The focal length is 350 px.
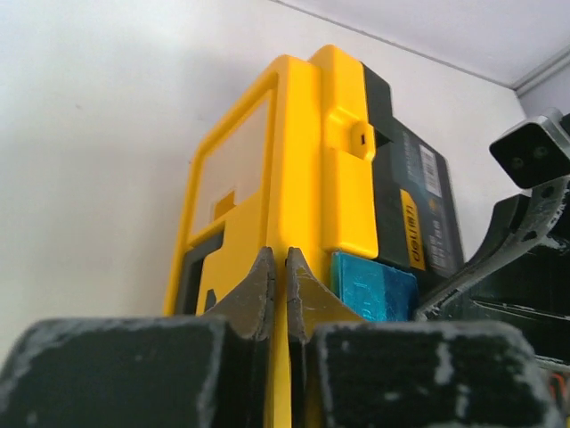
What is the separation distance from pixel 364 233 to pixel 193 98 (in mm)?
283

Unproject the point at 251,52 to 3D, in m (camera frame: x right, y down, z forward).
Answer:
(-0.047, -0.210, 0.446)

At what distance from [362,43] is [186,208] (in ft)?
1.519

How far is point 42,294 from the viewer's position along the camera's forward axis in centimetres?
24.8

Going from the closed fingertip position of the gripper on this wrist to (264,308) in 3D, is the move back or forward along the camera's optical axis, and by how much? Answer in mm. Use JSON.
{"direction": "back", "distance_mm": 62}

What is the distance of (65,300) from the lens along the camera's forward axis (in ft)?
0.830

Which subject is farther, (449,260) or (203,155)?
(203,155)

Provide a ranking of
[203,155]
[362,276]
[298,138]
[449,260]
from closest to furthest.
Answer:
[362,276], [298,138], [449,260], [203,155]

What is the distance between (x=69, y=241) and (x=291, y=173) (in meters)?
0.204

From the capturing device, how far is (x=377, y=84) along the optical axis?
0.763 ft

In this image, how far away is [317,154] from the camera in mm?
185

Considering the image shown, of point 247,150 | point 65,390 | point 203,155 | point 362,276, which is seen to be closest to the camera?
point 65,390

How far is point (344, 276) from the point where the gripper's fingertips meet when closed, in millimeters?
30

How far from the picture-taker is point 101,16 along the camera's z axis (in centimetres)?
36.2

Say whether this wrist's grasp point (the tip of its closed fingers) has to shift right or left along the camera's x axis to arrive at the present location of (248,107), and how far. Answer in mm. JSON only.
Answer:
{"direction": "left", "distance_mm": 25}

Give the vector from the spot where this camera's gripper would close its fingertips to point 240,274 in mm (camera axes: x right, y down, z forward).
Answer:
(-21, 11, 21)

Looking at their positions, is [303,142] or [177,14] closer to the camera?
[303,142]

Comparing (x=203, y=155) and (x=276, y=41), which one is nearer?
(x=203, y=155)

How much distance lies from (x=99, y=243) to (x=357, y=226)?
21.7 centimetres

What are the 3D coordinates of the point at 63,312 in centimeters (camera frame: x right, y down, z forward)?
(-16.3, 7.1, 25.0)

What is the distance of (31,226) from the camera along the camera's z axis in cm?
26.1

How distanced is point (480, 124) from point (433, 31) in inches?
7.63

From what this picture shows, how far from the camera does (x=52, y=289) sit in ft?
0.828

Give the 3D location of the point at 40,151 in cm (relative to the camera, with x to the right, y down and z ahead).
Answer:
(-20.5, -5.3, 28.4)

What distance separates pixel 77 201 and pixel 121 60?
0.536ft

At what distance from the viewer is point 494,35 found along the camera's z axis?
659 millimetres

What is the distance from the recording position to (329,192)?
6.82 inches
